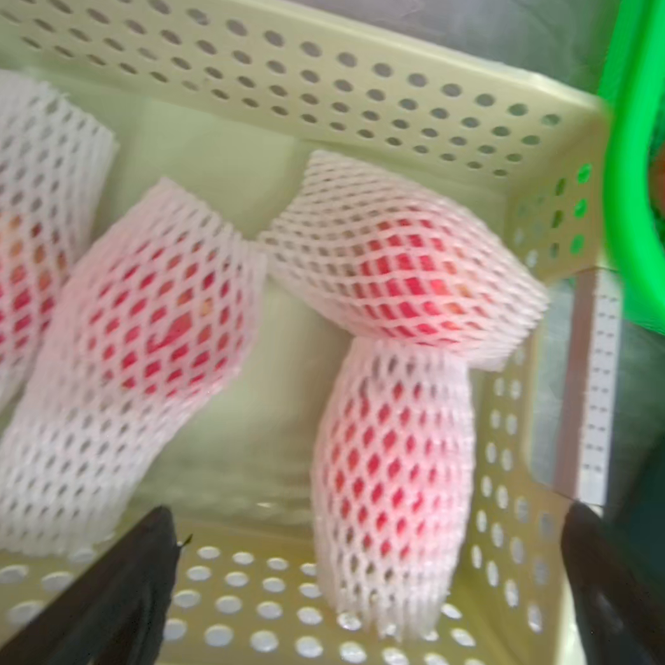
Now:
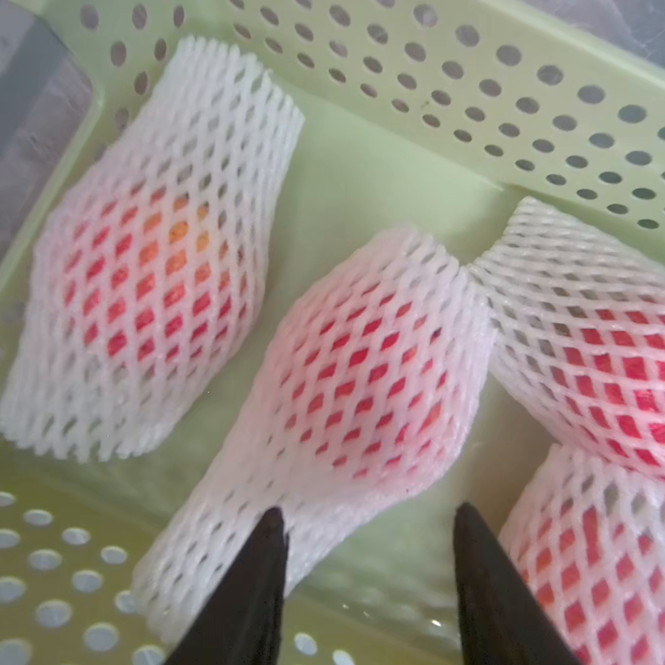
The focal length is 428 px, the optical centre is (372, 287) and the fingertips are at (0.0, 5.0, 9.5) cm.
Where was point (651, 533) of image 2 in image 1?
[401, 383]
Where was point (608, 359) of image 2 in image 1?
[367, 265]
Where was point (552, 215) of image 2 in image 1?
[333, 161]
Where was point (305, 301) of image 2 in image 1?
[83, 268]
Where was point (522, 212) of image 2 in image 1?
[313, 164]
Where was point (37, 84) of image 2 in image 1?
out of view
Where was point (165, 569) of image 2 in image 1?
[0, 499]
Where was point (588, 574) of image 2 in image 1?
[361, 425]
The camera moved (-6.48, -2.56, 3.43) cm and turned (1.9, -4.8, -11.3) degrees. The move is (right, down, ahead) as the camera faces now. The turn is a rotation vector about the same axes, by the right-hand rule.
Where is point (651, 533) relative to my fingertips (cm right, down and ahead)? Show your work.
In image 1: (401, 383)
Lens distortion: small
Corrected for the turn = (401, 383) rotated by (-1.9, 4.8, 11.3) degrees = (416, 406)
Disparity in x = 416 - 651 = -235 px
Pixels from centre = 416 - 372 = 44 px
Depth = (focal length * move right - pixels from centre * move ahead) / disparity = (428 * (-6.48) - 44 * 3.43) / (-235) = (-2773.44 - 150.92) / (-235) = -2924.36 / (-235) = 12.4 cm
Right of the camera: about 8.1 cm
Down from the camera: about 6.7 cm
Offset = (right, down, depth) - fingertips = (8.1, 6.7, 12.4) - (0.0, 5.0, 9.5) = (8.1, 1.7, 2.9) cm
Between the fingers? no
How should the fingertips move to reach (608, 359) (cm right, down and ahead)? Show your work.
In image 1: (367, 265)
Lens distortion: small
Corrected for the turn = (367, 265) rotated by (-1.9, 4.8, 11.3) degrees = (406, 282)
Disparity in x = 406 - 608 = -202 px
Pixels from centre = 406 - 372 = 34 px
Depth = (focal length * move right - pixels from centre * move ahead) / disparity = (428 * (-6.48) - 34 * 3.43) / (-202) = (-2773.44 - 116.62) / (-202) = -2890.06 / (-202) = 14.3 cm
Right of the camera = (x - centre x) * depth / focal length = (608 - 372) * 14.3 / 428 = 7.9 cm
Down from the camera = (y - centre y) * depth / focal length = (359 - 287) * 14.3 / 428 = 2.4 cm
Offset = (right, down, depth) - fingertips = (7.9, 2.4, 14.3) - (0.0, 5.0, 9.5) = (7.9, -2.6, 4.8) cm
Between the fingers? no
